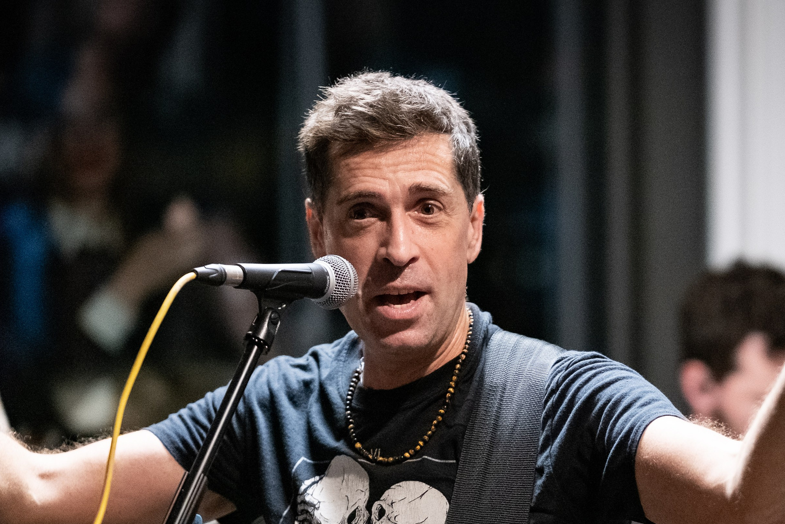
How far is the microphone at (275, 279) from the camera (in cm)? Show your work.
Opposite edges: (195, 279), (357, 279)
Real size parallel to the image plane ≈ 14.8 cm
Apparent size = 357 - 195 = 162 px
Focal length ≈ 4160 px
Depth = focal length * real size / apparent size = 4160 * 14.8 / 162 = 380.0 cm
